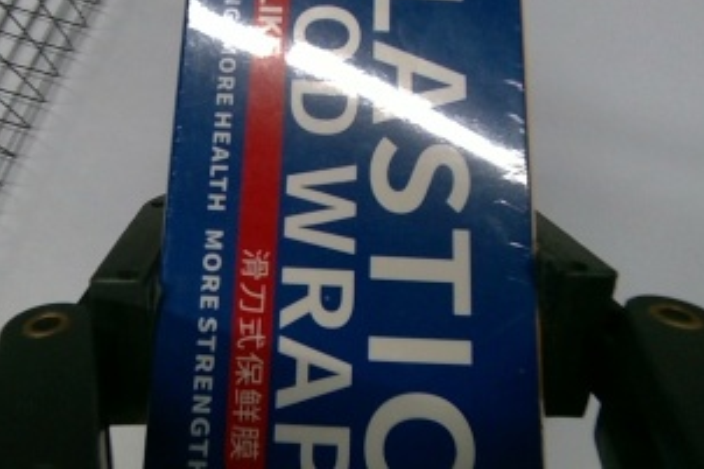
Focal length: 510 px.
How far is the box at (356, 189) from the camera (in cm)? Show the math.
Physical size ≈ 4.4 cm
Edges: (169, 189), (528, 189)
Size in the image = 528 − 169 = 359 px
Depth = focal length × physical size / size in the image = 510 × 4.4 / 359 = 6.3 cm
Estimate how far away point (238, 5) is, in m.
0.067
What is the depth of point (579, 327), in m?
0.062
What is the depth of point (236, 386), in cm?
5.8
